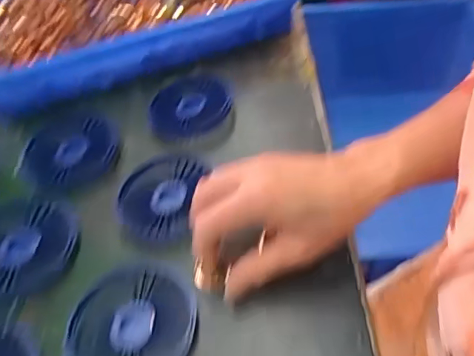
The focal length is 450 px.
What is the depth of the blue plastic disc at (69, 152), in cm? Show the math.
Opposite edges: (22, 153), (120, 152)
Actual size ≈ 9.4 cm
Apparent size = √((120 - 22)² + (153 - 152)²) = 98 px
Depth = focal length × actual size / apparent size = 450 × 9.4 / 98 = 43.2 cm
